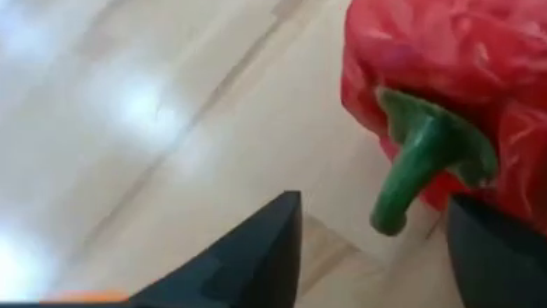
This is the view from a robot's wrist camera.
Operator: Say the depth of the point at (418,286).
Robot: Roughly 12 cm.
Operator: Can you see whether the point at (227,181) or the point at (456,209) is farther from the camera?
Robot: The point at (227,181).
Operator: Could you estimate how far the point at (260,16) is from the camera?
Robot: Roughly 21 cm.
